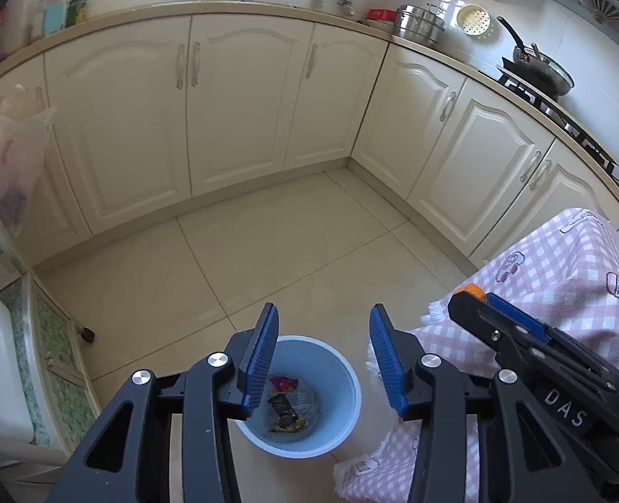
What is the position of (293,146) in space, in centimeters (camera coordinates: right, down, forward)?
(-7.3, -44.4, 107.0)

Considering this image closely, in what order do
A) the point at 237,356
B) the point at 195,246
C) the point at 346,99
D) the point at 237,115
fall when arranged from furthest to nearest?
the point at 346,99 → the point at 195,246 → the point at 237,115 → the point at 237,356

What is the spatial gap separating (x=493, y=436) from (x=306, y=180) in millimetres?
1275

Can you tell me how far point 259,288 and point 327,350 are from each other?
1.370 ft

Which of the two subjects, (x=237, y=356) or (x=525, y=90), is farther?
(x=525, y=90)

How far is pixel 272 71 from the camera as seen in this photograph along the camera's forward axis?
2.407 ft

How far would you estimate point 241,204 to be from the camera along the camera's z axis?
106.9 cm

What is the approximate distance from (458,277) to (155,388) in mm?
1220

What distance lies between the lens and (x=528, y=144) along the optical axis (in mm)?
633

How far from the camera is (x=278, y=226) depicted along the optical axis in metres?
1.037

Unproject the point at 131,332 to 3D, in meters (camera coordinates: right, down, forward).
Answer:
(-0.542, 0.247, 0.649)

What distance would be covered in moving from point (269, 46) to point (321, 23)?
215 mm

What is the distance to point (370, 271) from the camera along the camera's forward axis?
987 millimetres

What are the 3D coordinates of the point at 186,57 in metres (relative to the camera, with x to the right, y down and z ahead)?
(-0.349, -0.529, 0.533)

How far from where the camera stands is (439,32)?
0.965 m

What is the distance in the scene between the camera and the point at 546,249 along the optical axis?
24.5 cm

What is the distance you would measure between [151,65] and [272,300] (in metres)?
0.800

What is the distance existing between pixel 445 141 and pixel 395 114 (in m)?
0.275

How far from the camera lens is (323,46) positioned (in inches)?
29.42

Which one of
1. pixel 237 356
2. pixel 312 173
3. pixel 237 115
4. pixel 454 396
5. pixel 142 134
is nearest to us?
pixel 454 396

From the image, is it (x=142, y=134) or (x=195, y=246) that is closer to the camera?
(x=142, y=134)

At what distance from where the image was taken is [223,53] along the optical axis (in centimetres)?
58.7
